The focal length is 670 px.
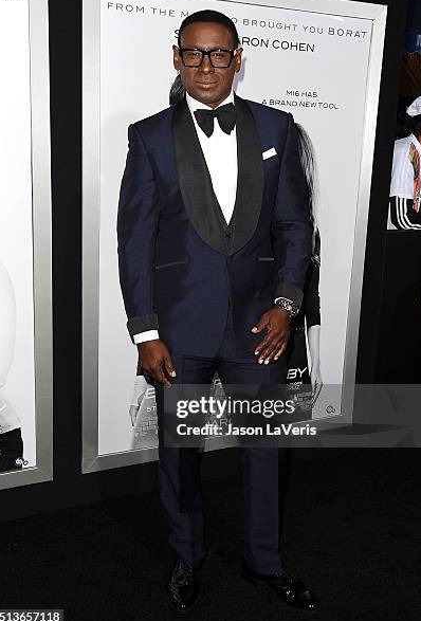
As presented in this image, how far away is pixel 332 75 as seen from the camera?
2866 mm

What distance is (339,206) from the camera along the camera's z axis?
3.05 metres

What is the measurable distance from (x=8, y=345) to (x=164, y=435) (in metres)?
0.79

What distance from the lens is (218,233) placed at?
2.04m

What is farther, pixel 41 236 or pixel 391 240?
pixel 391 240

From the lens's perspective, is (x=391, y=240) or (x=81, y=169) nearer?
(x=81, y=169)

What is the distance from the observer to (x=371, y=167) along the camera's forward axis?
3061 millimetres

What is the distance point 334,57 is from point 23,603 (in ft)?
8.02

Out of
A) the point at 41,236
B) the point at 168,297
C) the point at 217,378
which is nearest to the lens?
the point at 168,297

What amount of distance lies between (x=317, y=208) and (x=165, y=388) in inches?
50.0

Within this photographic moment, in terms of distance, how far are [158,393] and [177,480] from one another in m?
0.30

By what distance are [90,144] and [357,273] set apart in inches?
54.9

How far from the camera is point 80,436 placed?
282 cm

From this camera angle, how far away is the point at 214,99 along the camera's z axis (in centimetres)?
204

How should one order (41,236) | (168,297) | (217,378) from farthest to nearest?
(217,378) → (41,236) → (168,297)

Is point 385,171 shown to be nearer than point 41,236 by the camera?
No

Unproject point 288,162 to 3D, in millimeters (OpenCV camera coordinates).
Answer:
(248, -473, 2131)

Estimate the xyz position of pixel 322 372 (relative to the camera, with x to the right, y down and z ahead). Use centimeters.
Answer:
(54, 30, 323)

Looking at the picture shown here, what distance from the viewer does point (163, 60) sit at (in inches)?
100

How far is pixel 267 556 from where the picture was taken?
225 cm

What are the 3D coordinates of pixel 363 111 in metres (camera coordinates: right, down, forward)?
(0.68, -0.89, 2.98)

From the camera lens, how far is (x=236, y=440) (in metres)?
3.14

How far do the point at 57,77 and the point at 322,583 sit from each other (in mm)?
2049
